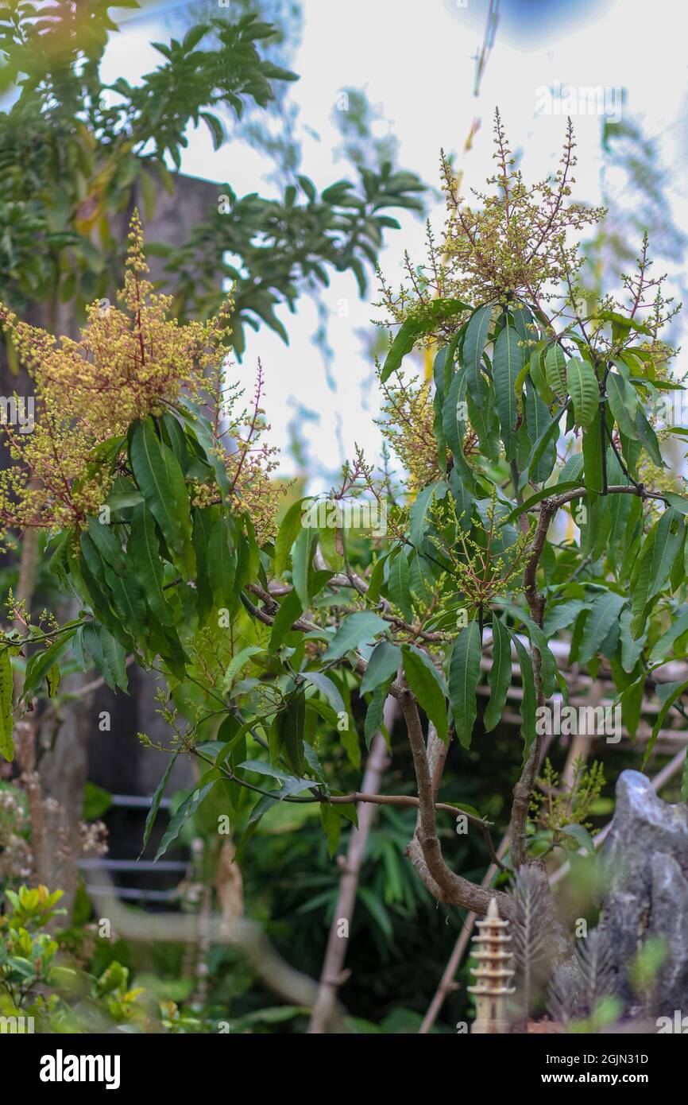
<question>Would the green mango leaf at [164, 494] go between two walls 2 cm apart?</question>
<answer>no</answer>
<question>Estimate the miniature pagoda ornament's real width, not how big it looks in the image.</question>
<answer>roughly 5 cm</answer>
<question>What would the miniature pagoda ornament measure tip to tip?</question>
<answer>roughly 16 cm</answer>
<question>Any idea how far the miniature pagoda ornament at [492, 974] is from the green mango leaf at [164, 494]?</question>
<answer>roughly 69 cm</answer>
